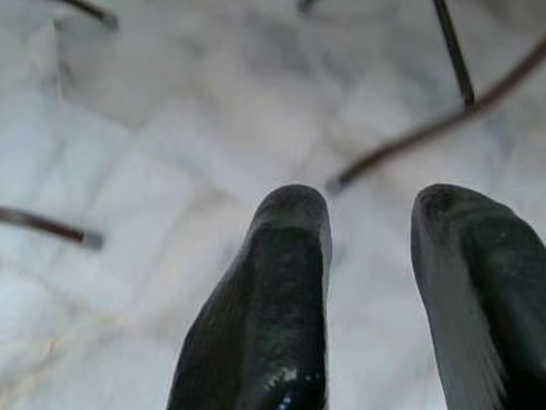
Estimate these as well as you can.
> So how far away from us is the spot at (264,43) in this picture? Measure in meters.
That's 1.026m.
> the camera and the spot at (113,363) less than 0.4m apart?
nope
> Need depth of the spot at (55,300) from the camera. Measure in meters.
Estimated at 0.831m.
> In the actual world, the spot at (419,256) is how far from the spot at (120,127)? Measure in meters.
It comes to 0.927m.
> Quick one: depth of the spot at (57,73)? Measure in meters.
1.037m.
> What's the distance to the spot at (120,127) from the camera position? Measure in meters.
I'd estimate 0.962m.
